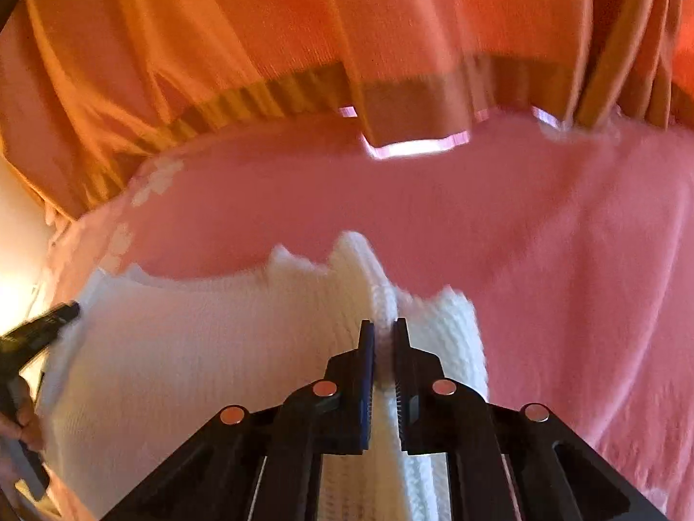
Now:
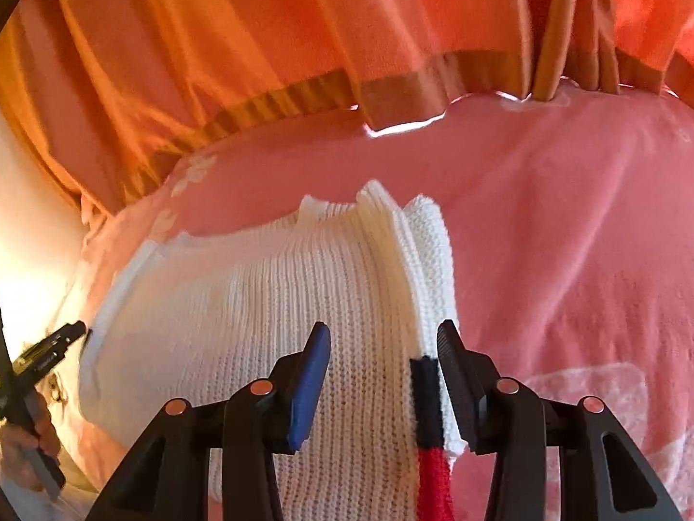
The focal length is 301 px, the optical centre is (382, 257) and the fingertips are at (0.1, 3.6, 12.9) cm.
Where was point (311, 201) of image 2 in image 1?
[283, 254]
